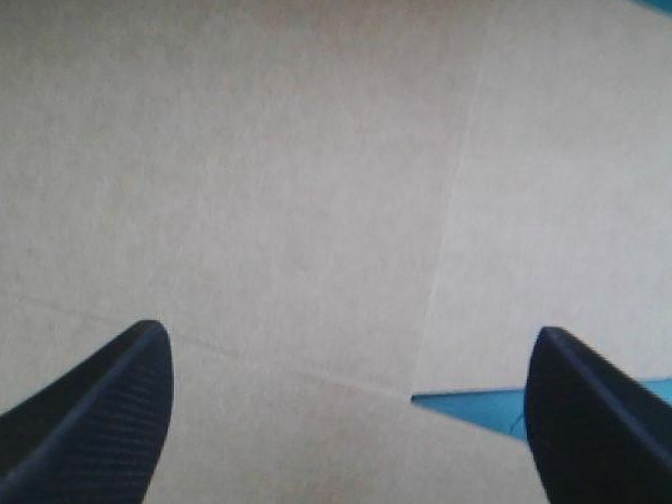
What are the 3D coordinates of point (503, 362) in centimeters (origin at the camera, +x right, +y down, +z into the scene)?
(6.0, 3.9, 22.4)

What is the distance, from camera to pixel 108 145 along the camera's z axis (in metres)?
0.27

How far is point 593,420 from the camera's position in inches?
3.75

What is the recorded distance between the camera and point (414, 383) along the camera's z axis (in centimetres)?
22.6

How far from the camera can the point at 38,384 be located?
245mm

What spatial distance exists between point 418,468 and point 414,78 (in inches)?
5.96

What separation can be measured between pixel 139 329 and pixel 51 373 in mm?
154

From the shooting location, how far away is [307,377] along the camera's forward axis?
0.759 feet

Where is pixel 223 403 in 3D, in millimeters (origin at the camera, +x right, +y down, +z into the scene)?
(-41, 55, 233)

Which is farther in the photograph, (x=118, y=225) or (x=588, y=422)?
(x=118, y=225)

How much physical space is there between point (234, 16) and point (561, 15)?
0.14 meters

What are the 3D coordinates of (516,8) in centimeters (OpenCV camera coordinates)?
(7.6, -10.4, 25.6)

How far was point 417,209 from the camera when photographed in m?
0.24

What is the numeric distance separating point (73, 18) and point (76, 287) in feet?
0.42

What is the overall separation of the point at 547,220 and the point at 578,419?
0.14m

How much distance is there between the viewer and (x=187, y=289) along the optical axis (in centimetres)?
24.6

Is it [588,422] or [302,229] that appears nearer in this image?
[588,422]

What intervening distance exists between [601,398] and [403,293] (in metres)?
0.14

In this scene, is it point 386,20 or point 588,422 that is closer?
point 588,422

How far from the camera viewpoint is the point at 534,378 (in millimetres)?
118

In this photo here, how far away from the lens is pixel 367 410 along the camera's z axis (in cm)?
22.6
